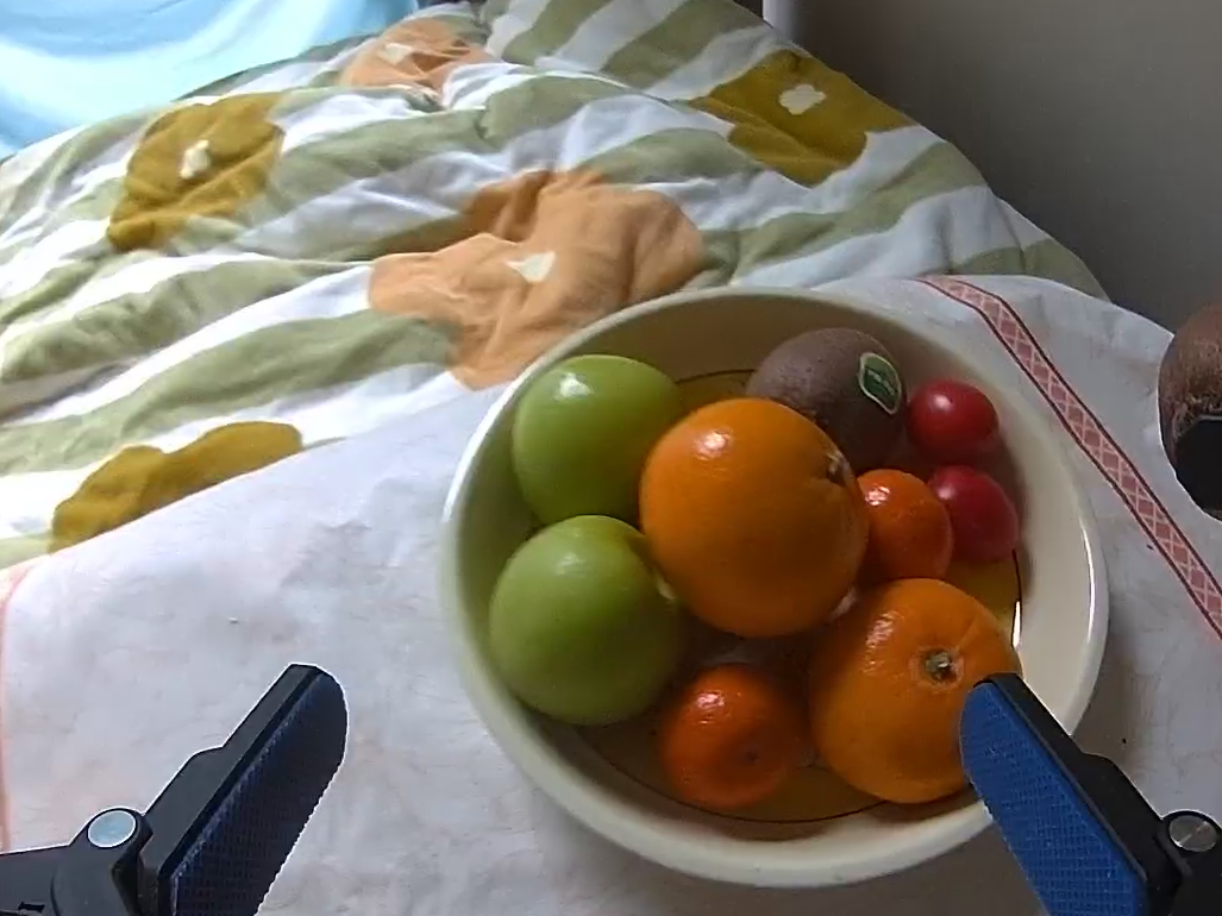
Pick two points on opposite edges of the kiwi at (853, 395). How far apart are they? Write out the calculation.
True span ≈ 4.8 cm
Endpoints: (779, 345), (903, 429)
Span in pixels = √((903 - 779)² + (429 - 345)²) = 150 px
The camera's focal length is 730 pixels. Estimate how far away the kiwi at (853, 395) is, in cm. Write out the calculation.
Distance = focal length × true span / span in pixels = 730 × 4.8 / 150 = 23.4 cm
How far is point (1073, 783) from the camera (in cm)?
7.5
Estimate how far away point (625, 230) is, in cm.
59.3
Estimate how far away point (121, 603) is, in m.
0.222
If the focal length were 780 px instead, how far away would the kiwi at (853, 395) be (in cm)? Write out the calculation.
Distance = focal length × true span / span in pixels = 780 × 4.8 / 150 = 25.0 cm
